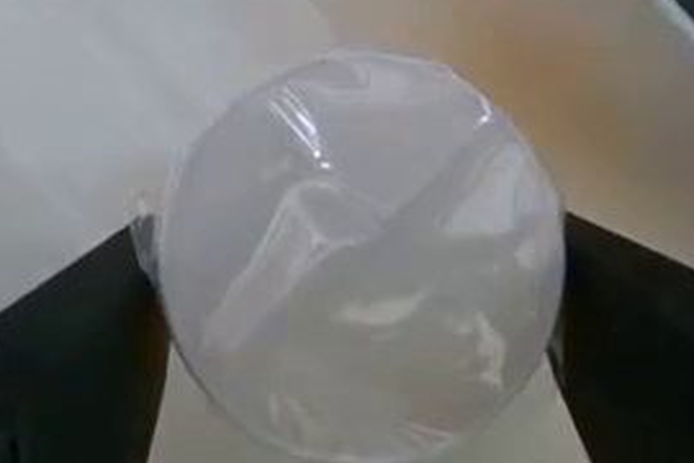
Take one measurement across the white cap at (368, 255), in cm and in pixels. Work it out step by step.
Actual size ≈ 4.3 cm
Opposite edges: (212, 398), (512, 124)
Apparent size = √((512 − 212)² + (398 − 124)²) = 406 px
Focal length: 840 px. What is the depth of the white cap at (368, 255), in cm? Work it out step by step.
Distance = focal length × actual size / apparent size = 840 × 4.3 / 406 = 8.9 cm
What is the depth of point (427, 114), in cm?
9.1
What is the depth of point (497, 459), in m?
0.166
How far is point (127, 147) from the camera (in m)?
0.163
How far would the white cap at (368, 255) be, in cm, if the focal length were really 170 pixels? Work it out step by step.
Distance = focal length × actual size / apparent size = 170 × 4.3 / 406 = 1.8 cm
